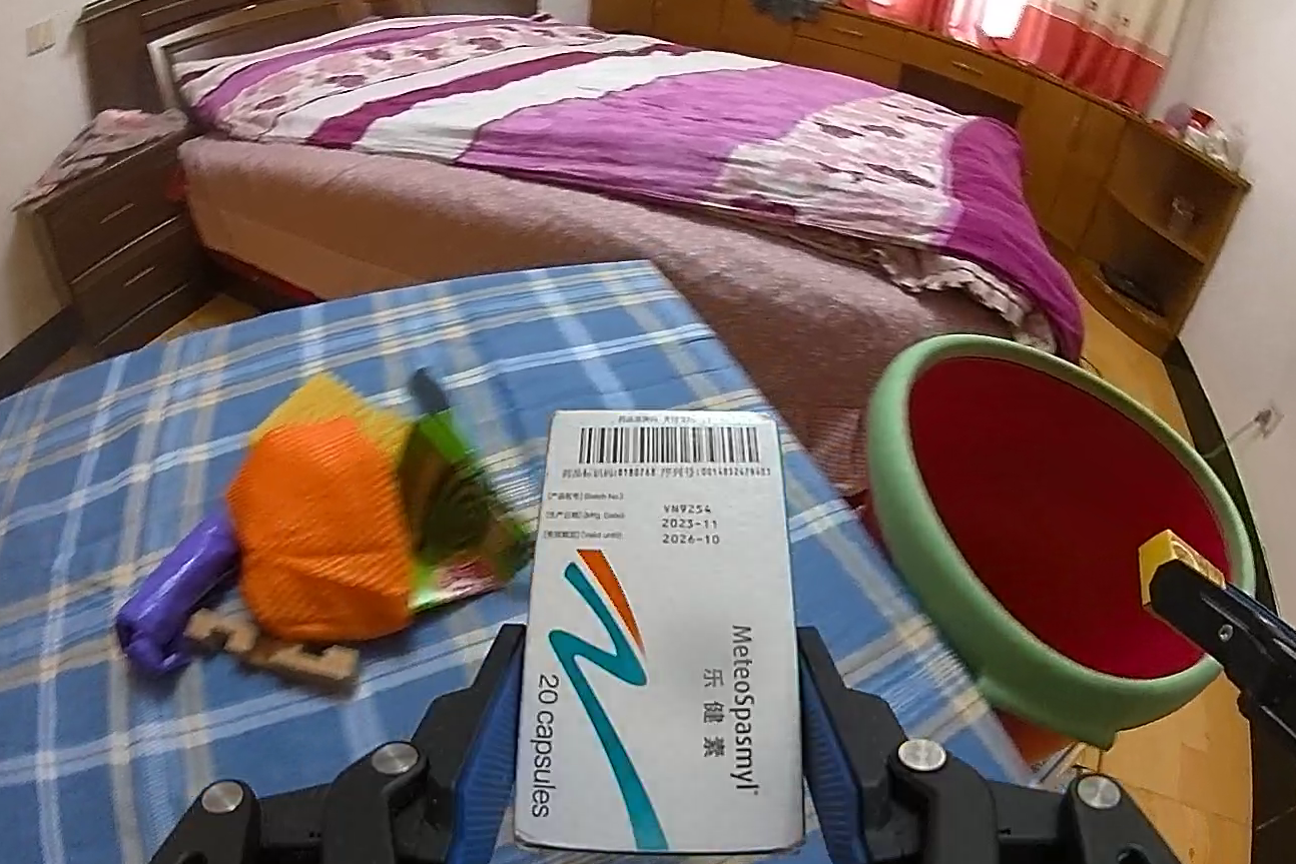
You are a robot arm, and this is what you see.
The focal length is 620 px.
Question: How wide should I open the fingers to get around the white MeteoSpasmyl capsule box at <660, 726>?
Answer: About 4.8 cm

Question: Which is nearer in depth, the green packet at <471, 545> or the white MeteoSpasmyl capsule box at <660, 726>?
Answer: The white MeteoSpasmyl capsule box

